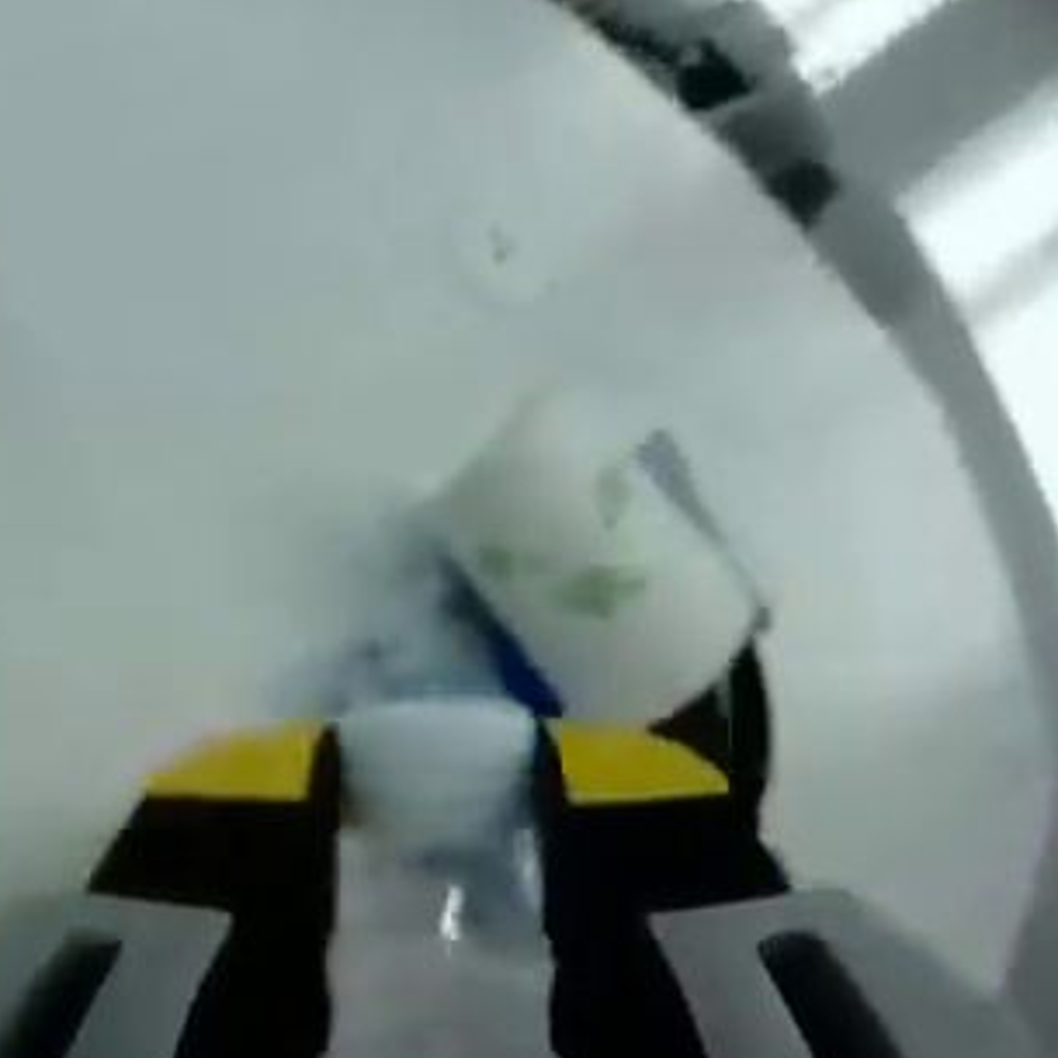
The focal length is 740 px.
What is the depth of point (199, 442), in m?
0.206
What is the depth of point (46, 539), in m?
0.162
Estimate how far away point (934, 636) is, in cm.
47.7
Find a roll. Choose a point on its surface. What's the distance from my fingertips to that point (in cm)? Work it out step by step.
Where the fingertips would meet: at (410, 708), depth ≈ 12.4 cm
Roll: at (622, 598), depth ≈ 17.5 cm
Ahead = object depth − fingertip depth = 17.5 − 12.4 = 5.1 cm
Right of the fingertips ≈ 5.1 cm
Down from the fingertips ≈ -0.7 cm
Straight-line distance = √(ahead² + right² + down²) = √(5.1² + 5.1² + (-0.7)²) = 7.2 cm
